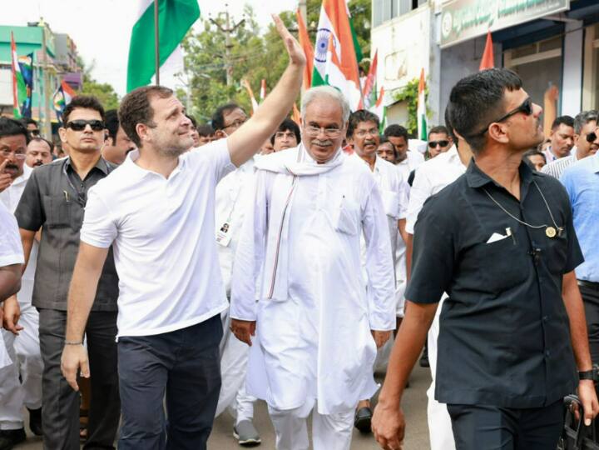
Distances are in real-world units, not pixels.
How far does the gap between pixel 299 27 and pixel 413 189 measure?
5.12 m

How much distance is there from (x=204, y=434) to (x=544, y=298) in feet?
6.51

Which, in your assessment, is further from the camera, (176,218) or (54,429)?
(54,429)

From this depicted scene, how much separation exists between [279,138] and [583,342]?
4.20m

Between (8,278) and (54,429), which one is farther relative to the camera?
(54,429)

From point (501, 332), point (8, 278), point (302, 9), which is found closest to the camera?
point (501, 332)

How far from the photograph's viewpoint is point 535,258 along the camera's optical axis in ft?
8.87

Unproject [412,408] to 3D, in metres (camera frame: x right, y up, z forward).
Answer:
(0.88, -1.43, 6.15)

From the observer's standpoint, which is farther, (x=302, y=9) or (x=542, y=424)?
(x=302, y=9)

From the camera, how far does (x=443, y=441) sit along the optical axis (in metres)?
4.06

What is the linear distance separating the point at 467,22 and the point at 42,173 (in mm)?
16623

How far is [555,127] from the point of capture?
362 inches

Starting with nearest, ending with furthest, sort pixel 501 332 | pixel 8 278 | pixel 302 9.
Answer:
pixel 501 332 → pixel 8 278 → pixel 302 9

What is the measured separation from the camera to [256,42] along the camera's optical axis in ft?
178

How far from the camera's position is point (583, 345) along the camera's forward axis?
10.0ft

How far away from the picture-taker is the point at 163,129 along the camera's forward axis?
390 centimetres

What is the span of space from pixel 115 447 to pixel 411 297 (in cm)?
314

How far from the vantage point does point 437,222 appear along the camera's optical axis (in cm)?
275

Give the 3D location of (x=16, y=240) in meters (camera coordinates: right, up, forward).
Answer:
(-1.35, -0.07, 3.75)

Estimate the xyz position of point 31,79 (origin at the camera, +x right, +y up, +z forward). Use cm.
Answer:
(-713, 386, 2094)

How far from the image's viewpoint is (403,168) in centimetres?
950

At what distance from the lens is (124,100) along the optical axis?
158 inches

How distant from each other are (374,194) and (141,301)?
5.06 feet
